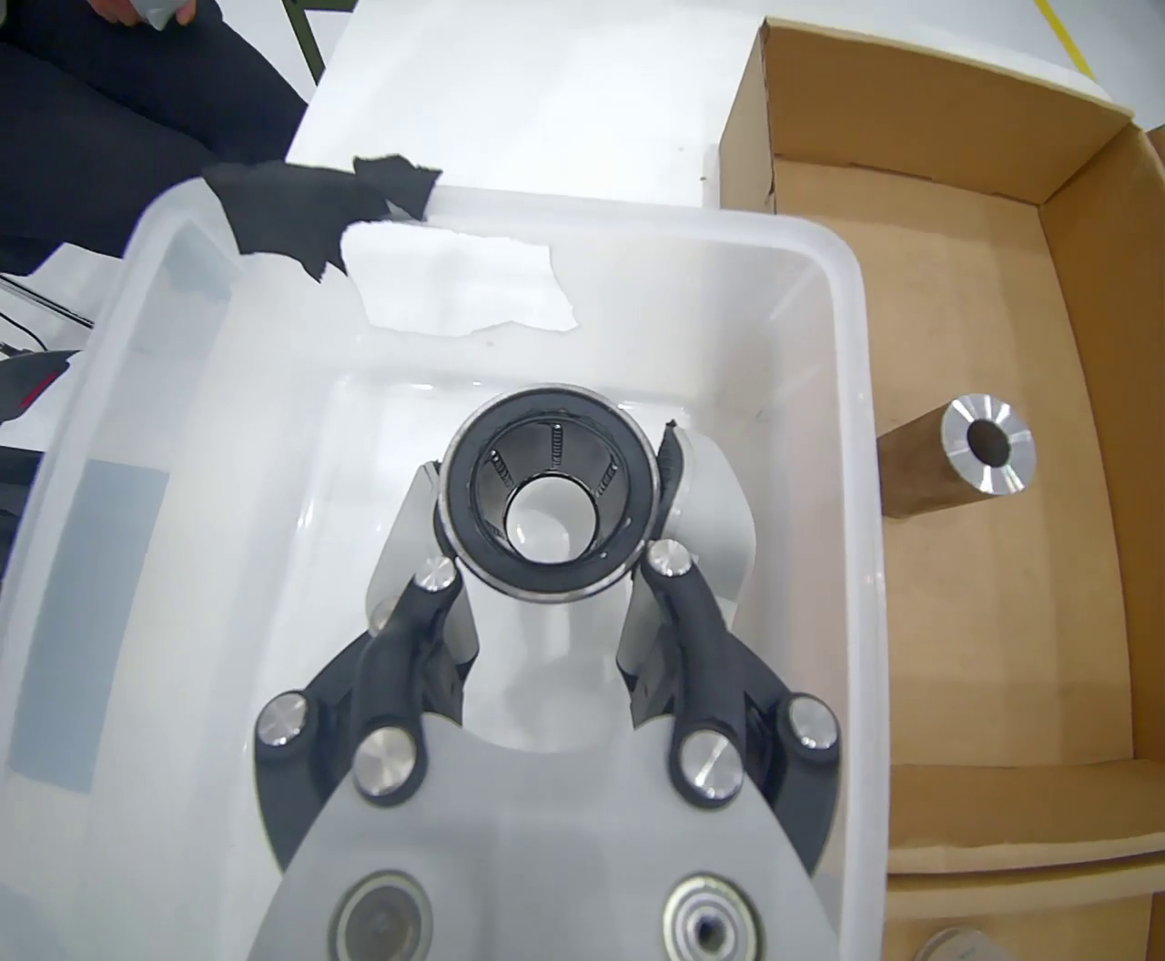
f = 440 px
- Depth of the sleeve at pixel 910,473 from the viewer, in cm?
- 16.0 cm, roughly.
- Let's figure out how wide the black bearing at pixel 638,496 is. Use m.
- Probably around 0.051 m.
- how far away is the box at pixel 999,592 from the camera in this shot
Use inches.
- 7.0 in from the camera.
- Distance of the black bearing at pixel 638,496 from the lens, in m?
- Maybe 0.103 m.
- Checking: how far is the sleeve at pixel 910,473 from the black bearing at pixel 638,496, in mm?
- Estimated: 126 mm.
